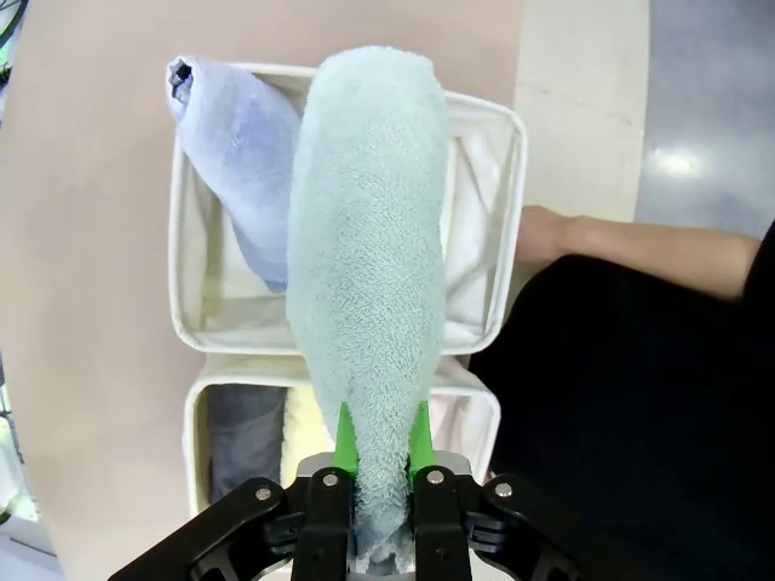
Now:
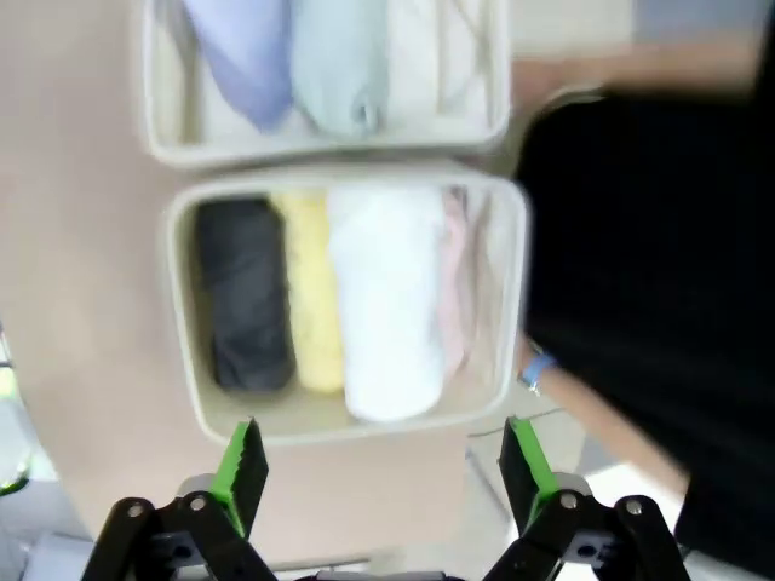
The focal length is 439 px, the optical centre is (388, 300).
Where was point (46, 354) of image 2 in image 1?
[50, 437]
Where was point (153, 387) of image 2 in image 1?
[147, 485]
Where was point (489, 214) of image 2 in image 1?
[468, 405]
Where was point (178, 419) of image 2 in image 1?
[167, 512]
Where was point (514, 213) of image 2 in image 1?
[487, 416]
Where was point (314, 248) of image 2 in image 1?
[309, 420]
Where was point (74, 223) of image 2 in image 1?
[87, 336]
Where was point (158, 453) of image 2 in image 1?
[144, 534]
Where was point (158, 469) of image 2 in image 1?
[143, 546]
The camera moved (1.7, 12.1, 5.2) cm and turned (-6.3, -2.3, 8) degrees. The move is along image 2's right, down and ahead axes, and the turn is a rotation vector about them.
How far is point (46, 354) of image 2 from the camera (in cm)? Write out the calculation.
Match in image 1: (50, 437)
Lens distortion: too large to triangulate
Depth ≈ 40.7 cm
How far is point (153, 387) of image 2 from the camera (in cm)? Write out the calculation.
Match in image 1: (147, 485)
Lens distortion: too large to triangulate
Depth ≈ 45.5 cm
